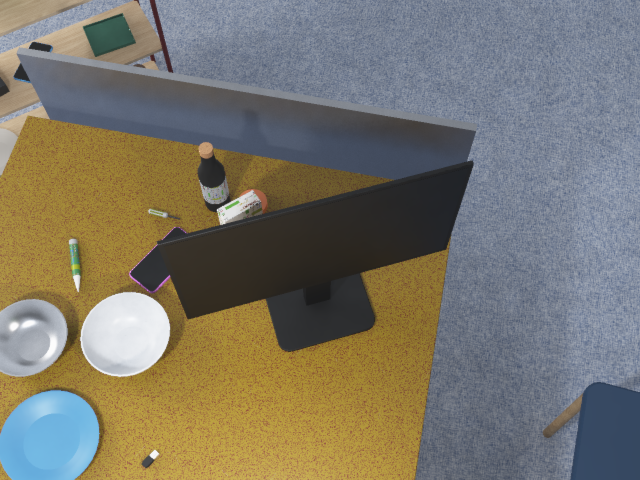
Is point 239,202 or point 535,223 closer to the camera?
point 239,202

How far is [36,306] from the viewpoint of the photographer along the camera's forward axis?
1765mm

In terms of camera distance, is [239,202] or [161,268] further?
[161,268]

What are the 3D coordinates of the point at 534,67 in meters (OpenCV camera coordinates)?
(0.805, -0.648, 3.047)

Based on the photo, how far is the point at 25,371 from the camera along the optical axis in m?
1.717

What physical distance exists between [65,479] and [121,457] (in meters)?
0.114

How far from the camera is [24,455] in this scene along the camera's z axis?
1.656 meters

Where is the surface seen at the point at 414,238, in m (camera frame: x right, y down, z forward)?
(0.188, -0.003, 1.617)

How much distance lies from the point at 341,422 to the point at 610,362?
3.961 ft

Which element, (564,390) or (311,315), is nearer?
(311,315)

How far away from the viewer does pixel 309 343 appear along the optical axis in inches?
69.20

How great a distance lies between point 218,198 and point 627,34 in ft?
6.622

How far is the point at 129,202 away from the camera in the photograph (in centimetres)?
192.3

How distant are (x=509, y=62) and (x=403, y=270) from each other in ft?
4.961

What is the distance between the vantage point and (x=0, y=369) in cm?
168.6

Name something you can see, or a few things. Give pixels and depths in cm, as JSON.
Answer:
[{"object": "bowl", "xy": [125, 334], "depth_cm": 177.2}, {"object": "marker", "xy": [75, 262], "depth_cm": 183.4}]

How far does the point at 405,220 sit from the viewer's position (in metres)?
1.531

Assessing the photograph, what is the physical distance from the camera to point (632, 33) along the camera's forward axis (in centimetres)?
312.0
